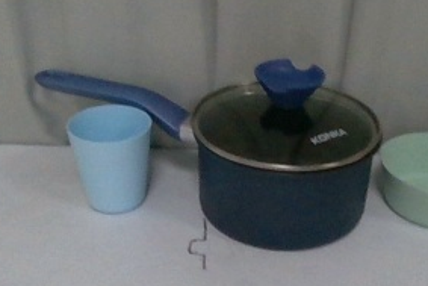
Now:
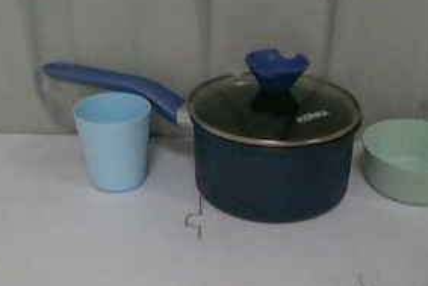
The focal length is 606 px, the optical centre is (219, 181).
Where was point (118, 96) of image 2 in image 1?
[116, 109]
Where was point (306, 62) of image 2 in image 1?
[320, 76]
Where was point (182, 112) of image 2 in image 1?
[185, 127]
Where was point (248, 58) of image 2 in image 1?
[258, 70]
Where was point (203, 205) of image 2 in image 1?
[208, 228]
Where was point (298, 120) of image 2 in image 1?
[313, 140]
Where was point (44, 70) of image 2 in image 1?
[37, 79]
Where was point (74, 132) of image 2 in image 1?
[69, 147]
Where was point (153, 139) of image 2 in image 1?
[154, 152]
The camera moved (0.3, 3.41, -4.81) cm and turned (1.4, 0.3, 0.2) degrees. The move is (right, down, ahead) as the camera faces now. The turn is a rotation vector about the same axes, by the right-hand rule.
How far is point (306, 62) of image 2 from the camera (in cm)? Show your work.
Match in image 1: (320, 76)
Lens distortion: small
With the camera's turn undone = (320, 76) rotated by (-1.4, -0.3, -0.2) degrees = (316, 91)
Parallax in y = 91 − 62 = 29 px
Pixels from centre = 91 − 181 = -90 px
Depth = (focal length × move down − pixels from centre × move ahead) / parallax = (606 × 3.41 − (-90) × (-4.81)) / 29 = (2066.46 − 432.9) / 29 = 1633.56 / 29 = 56.3 cm
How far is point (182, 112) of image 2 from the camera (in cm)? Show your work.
Match in image 1: (185, 127)
Lens distortion: small
With the camera's turn undone = (185, 127) rotated by (-1.4, -0.3, -0.2) degrees = (182, 142)
Parallax in y = 142 − 112 = 30 px
Pixels from centre = 142 − 181 = -39 px
Depth = (focal length × move down − pixels from centre × move ahead) / parallax = (606 × 3.41 − (-39) × (-4.81)) / 30 = (2066.46 − 187.59) / 30 = 1878.87 / 30 = 62.6 cm
